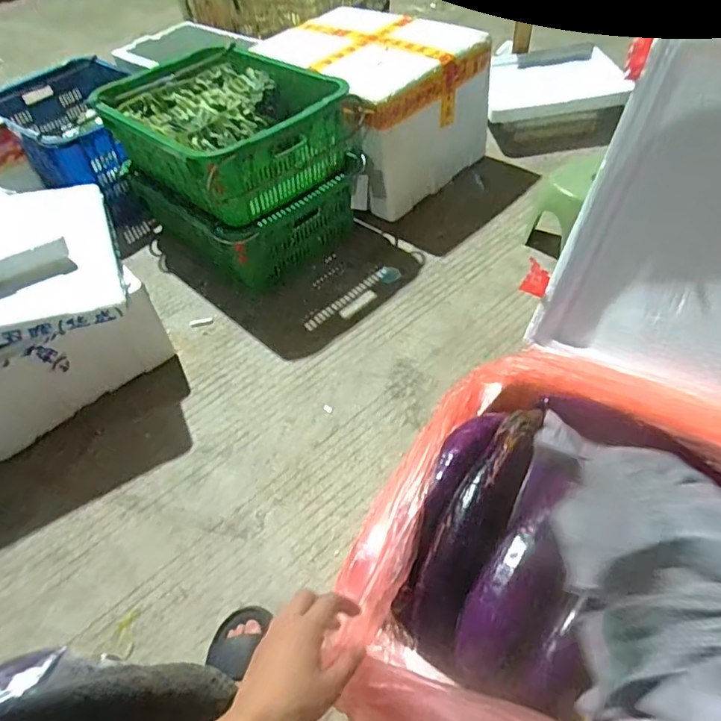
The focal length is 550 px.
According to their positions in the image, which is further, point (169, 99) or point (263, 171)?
point (169, 99)

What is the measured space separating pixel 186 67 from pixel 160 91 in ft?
0.40

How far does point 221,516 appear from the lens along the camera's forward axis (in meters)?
1.00

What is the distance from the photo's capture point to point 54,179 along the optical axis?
1.46 m

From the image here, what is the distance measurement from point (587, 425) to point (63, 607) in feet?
2.90

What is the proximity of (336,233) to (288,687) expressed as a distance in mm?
1166

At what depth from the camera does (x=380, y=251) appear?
1469mm

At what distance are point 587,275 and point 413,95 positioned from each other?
0.86m

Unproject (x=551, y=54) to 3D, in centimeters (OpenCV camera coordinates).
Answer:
(63.7, -102.1, 183.8)

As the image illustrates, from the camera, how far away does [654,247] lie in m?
0.72

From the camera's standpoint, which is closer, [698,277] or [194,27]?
[698,277]

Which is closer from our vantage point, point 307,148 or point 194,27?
point 307,148

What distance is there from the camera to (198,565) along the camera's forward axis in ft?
3.09

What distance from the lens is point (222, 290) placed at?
1374 millimetres

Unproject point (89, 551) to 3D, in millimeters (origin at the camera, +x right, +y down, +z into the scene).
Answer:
(-483, 341, 979)

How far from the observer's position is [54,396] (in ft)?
3.69

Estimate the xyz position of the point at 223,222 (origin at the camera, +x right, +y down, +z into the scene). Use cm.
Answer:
(-31.0, -31.3, 124.4)

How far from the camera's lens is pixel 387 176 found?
4.715 ft

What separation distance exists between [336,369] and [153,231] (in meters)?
0.81

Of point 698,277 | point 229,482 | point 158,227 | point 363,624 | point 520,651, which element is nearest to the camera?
point 520,651

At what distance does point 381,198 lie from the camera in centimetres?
145.9

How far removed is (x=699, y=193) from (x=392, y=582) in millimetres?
591

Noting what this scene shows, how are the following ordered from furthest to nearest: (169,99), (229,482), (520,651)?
(169,99)
(229,482)
(520,651)
